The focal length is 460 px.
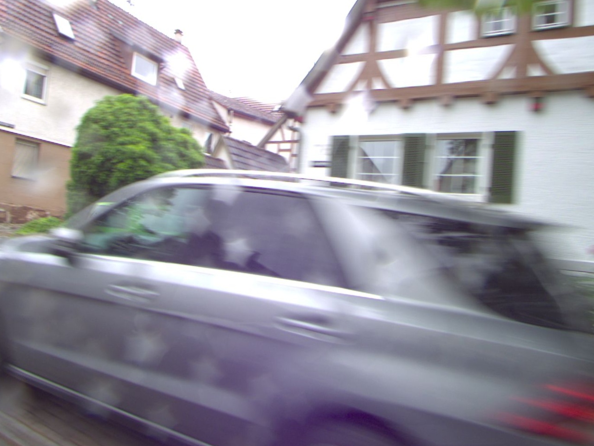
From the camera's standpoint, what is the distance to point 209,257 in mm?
2356

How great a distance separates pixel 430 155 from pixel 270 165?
10273 millimetres

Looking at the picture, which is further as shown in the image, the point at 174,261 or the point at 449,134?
the point at 449,134

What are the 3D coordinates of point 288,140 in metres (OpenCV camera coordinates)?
(-0.44, -3.56, 20.69)

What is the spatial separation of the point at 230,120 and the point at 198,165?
38.9 feet

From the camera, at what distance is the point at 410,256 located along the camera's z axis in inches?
81.6

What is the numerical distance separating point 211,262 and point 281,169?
17.3m

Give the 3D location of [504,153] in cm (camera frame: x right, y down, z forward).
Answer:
(382, -123, 886)

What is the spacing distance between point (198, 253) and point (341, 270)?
849 mm

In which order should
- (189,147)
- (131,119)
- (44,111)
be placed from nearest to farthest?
1. (131,119)
2. (189,147)
3. (44,111)

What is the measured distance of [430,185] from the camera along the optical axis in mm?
9417

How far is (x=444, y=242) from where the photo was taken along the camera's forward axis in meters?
2.02

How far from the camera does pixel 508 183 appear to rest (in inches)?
347

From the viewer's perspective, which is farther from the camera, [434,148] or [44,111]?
[44,111]

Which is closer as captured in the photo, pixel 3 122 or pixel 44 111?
pixel 3 122

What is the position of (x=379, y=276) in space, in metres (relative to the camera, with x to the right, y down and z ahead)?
(0.36, 0.23, 2.07)

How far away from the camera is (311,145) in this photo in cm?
1053

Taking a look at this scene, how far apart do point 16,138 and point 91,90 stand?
3605 millimetres

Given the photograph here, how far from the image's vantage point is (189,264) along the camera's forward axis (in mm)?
2490

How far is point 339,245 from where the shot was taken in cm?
217

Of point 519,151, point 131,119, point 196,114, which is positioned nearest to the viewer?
point 519,151

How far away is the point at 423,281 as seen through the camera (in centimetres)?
202

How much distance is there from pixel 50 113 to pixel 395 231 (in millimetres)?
16875
